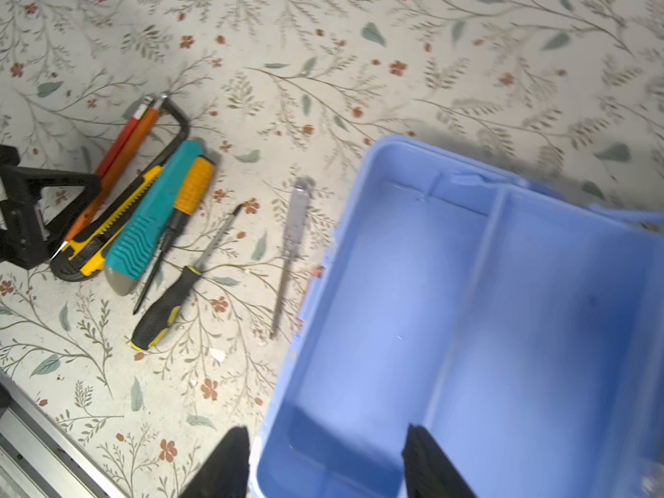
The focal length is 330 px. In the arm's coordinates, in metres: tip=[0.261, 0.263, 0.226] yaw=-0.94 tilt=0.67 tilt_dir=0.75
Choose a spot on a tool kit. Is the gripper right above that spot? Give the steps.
Tool kit: at (600, 355)
Where the gripper would land: (350, 363)
Offset right in the picture ≈ 0.163 m
Offset up in the picture ≈ 0.012 m
Picture right, in the arm's axes = (cos(yaw), sin(yaw)) = (cos(-0.94), sin(-0.94)) = (0.590, -0.808)
Picture up, in the arm's axes = (-sin(yaw), cos(yaw)) = (0.808, 0.590)
Move = offset right × picture right + offset up × picture up = 0.163 × (0.590, -0.808) + 0.012 × (0.808, 0.590) = (0.106, -0.125) m
New position = tip + move = (0.261, 0.263) + (0.106, -0.125) = (0.367, 0.138) m
Length of the move = √(0.106² + (-0.125)²) = 0.164 m
Lined up (within 0.02 m)? 0.164 ≥ 0.02, so no
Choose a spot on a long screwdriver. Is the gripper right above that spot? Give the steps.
Long screwdriver: at (153, 326)
Where the gripper would land: (350, 363)
Offset right in the picture ≈ -0.178 m
Offset up in the picture ≈ 0.032 m
Picture right, in the arm's axes = (cos(yaw), sin(yaw)) = (cos(-0.94), sin(-0.94)) = (0.590, -0.808)
Picture up, in the arm's axes = (-sin(yaw), cos(yaw)) = (0.808, 0.590)
Move = offset right × picture right + offset up × picture up = -0.178 × (0.590, -0.808) + 0.032 × (0.808, 0.590) = (-0.079, 0.163) m
New position = tip + move = (0.261, 0.263) + (-0.079, 0.163) = (0.182, 0.426) m
Length of the move = √((-0.079)² + 0.163²) = 0.181 m
Lined up (within 0.02 m)? 0.181 ≥ 0.02, so no
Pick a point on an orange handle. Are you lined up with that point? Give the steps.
Orange handle: at (153, 113)
Where the gripper would land: (350, 363)
Offset right in the picture ≈ -0.205 m
Offset up in the picture ≈ 0.241 m
Picture right, in the arm's axes = (cos(yaw), sin(yaw)) = (cos(-0.94), sin(-0.94)) = (0.590, -0.808)
Picture up, in the arm's axes = (-sin(yaw), cos(yaw)) = (0.808, 0.590)
Move = offset right × picture right + offset up × picture up = -0.205 × (0.590, -0.808) + 0.241 × (0.808, 0.590) = (0.074, 0.308) m
New position = tip + move = (0.261, 0.263) + (0.074, 0.308) = (0.335, 0.571) m
Length of the move = √(0.074² + 0.308²) = 0.317 m
Lined up (within 0.02 m)? 0.317 ≥ 0.02, so no
